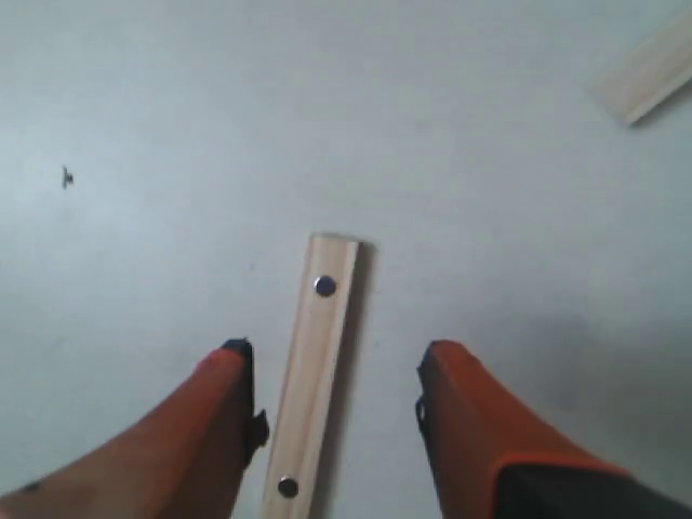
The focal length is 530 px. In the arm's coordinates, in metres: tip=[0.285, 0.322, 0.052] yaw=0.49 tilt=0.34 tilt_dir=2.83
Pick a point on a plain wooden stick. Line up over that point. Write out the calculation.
Plain wooden stick: pixel (294, 460)
Going straight down, the gripper lands at: (383, 312)
Offset right in the image: about -0.027 m
Offset up in the image: about -0.051 m
Image right, in the arm's axes = (cos(yaw), sin(yaw)) = (cos(0.49), sin(0.49)) = (0.882, 0.471)
Image up, in the arm's axes = (-sin(yaw), cos(yaw)) = (-0.471, 0.882)
Move = offset right * image right + offset up * image up = -0.027 * (0.882, 0.471) + (-0.051) * (-0.471, 0.882) = (0.000, -0.058) m
Goal = tip + move = (0.285, 0.322) + (0.000, -0.058) = (0.285, 0.264) m
Length of the move = sqrt(0.000^2 + (-0.058)^2) = 0.058 m
Already lined up (within 0.02 m)? 0.058 >= 0.02, so no
